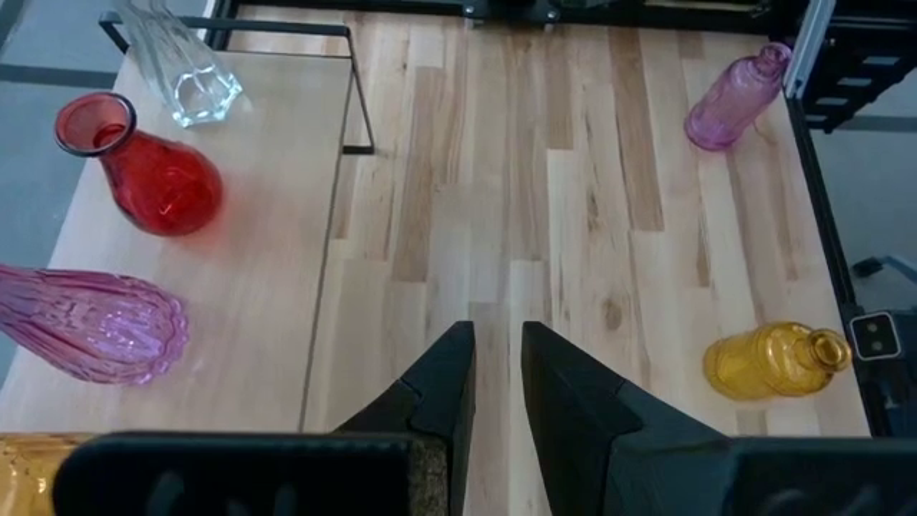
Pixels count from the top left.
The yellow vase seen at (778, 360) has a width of 2.3 in.
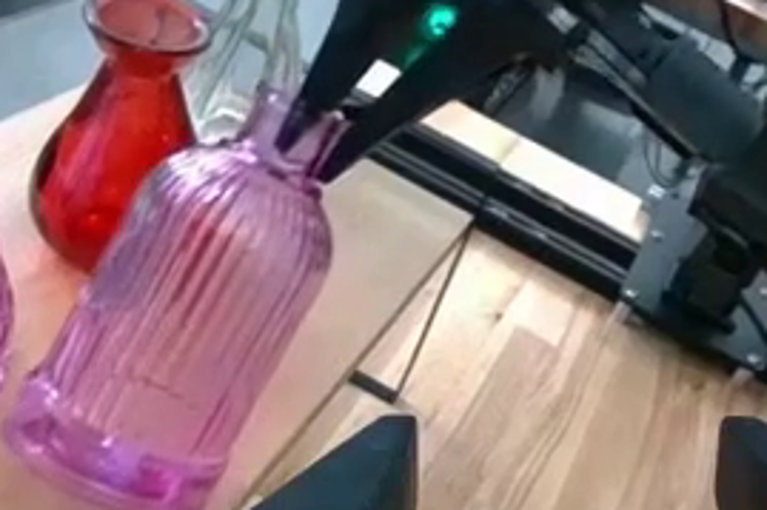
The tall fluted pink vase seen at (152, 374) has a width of 2.3 in.
